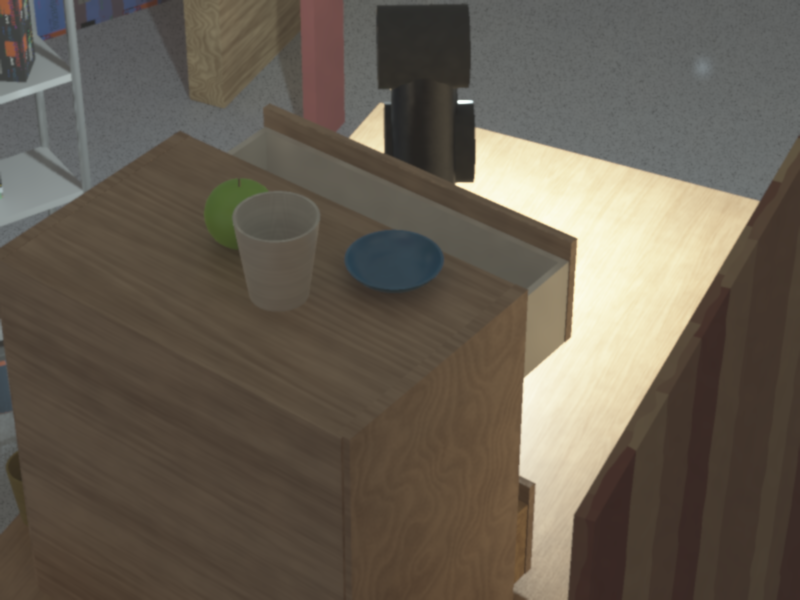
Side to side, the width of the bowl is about 0.10 m.
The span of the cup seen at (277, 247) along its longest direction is 0.12 m.
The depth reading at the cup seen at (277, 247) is 2.20 m.
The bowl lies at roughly 2.33 m from the camera.
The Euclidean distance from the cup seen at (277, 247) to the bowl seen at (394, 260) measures 0.17 m.
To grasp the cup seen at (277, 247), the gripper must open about 0.08 m.
